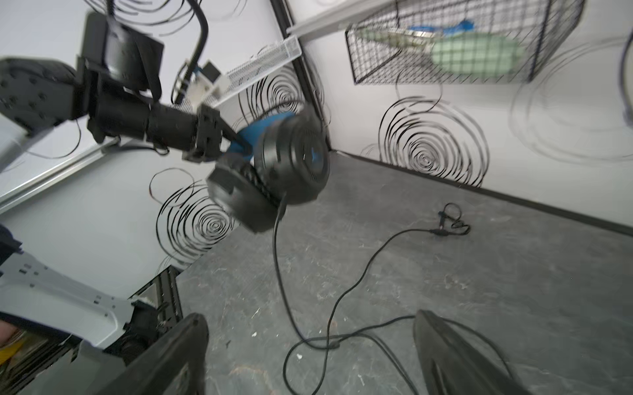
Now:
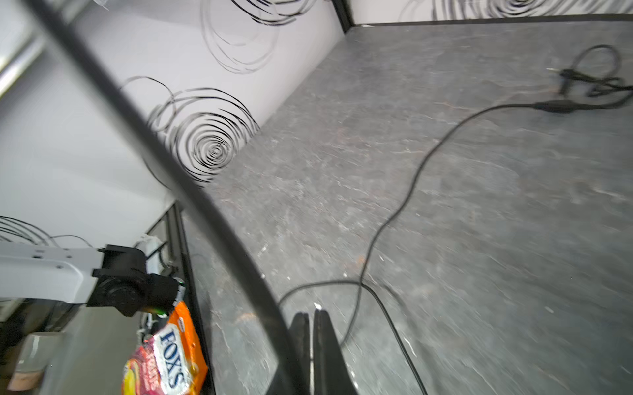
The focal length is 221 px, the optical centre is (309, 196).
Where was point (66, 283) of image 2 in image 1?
[99, 329]
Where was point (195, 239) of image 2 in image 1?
[190, 302]
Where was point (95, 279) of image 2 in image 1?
[123, 332]
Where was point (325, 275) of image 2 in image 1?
[306, 332]
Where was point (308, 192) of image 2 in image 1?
[294, 267]
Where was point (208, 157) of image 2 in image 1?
[207, 230]
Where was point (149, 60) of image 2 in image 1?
hidden
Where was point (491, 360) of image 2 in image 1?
[405, 382]
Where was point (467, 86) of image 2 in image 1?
[397, 210]
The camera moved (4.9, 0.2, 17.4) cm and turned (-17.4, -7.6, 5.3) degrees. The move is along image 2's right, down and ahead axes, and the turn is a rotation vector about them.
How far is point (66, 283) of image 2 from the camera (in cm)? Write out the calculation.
Match in image 1: (99, 329)
Lens distortion: small, but non-square pixels can throw off triangulation
Estimated depth ≈ 31.3 cm
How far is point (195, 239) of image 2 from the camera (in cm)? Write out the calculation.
Match in image 1: (190, 302)
Lens distortion: small, but non-square pixels can throw off triangulation
Estimated depth ≈ 52.5 cm
